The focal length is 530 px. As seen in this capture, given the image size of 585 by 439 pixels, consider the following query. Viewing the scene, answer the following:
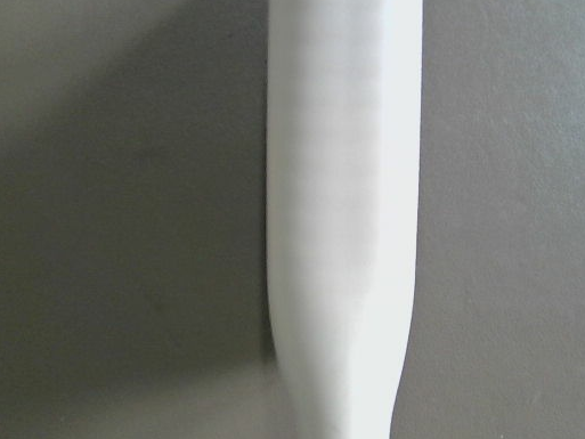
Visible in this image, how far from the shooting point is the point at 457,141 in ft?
0.651

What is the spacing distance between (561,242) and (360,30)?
0.134m

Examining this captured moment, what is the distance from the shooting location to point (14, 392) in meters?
0.202

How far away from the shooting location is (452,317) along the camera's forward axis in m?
0.199

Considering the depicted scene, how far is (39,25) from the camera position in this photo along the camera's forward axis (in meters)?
0.200

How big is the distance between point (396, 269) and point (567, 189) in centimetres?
12.4

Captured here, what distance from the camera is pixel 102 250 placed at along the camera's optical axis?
7.90 inches

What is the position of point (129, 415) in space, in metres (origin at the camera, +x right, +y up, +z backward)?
(-0.063, -0.076, -0.201)

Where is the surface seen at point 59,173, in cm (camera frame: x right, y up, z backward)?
(-8.8, 1.7, -20.1)

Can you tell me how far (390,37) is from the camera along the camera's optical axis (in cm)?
10.9

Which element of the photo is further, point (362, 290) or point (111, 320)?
point (111, 320)

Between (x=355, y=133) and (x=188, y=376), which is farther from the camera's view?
(x=188, y=376)

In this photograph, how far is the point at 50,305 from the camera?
0.660 feet

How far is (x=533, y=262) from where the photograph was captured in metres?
0.199

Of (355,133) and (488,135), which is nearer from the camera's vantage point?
(355,133)

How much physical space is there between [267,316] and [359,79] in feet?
0.381

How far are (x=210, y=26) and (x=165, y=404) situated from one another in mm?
144

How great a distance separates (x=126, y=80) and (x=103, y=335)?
98mm

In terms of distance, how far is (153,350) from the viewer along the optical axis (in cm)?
20.1

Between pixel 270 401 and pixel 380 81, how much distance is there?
0.451ft

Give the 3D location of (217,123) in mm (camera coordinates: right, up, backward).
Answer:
(-28, 36, -199)
